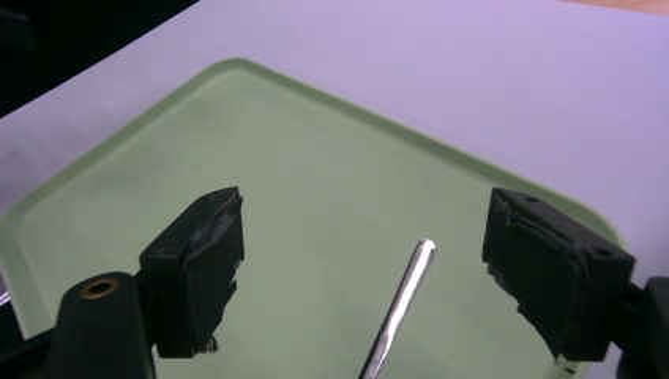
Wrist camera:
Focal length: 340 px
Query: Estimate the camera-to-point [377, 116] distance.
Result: 0.263 meters.
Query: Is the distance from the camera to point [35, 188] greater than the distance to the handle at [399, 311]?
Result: Yes.
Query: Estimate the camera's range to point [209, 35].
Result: 0.430 meters.
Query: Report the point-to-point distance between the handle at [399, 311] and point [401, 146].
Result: 0.120 meters.
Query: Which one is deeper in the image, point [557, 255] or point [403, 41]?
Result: Point [403, 41].
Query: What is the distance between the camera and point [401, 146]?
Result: 0.251 meters.
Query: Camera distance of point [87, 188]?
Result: 0.300 meters.
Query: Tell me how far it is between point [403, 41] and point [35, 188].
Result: 0.363 meters.
